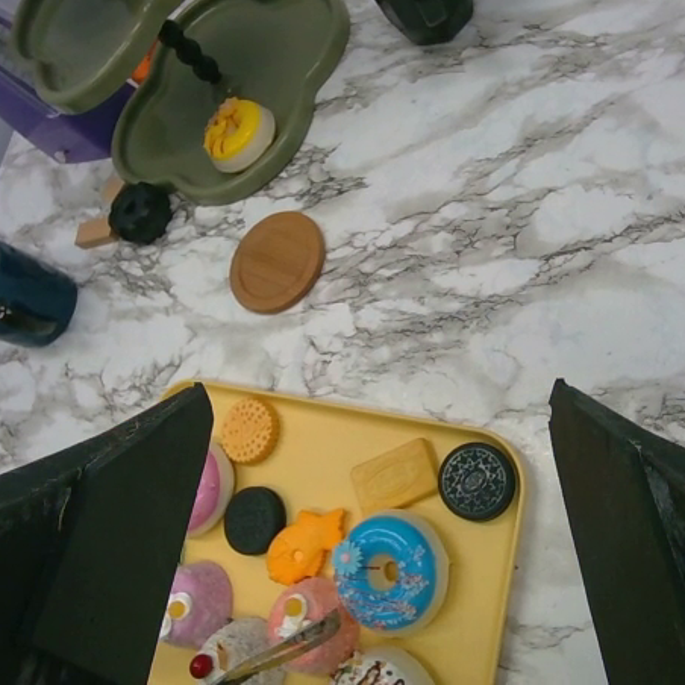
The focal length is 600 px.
[request] If someone wants to set a spoon beside the pink doughnut at (x=214, y=491) on the same side as the gripper, which side, right or left, in the camera's view should they use?
[reply] Right
[request] Which is nearer to bumping into the top border of the picture: the pink-frosted cupcake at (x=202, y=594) or the pink doughnut at (x=214, y=491)?
[reply] The pink doughnut
[request] Would a gripper moving from the blue doughnut at (x=396, y=537) to the pink-frosted cupcake need to go leftward in the frame?
[reply] Yes
[request] If your gaze crosses the photo side to side and lands on the pink-frosted cupcake later than the blue doughnut at (x=396, y=537), which edge is it heading toward, left or right?
[reply] Left
[request] Which of the pink doughnut at (x=214, y=491) or the pink-frosted cupcake leaves more empty space between itself and the top of the image?
[reply] The pink-frosted cupcake
[request] After exchanging the two side halves of this picture, would the right half contain the pink doughnut at (x=214, y=491)?
[reply] Yes
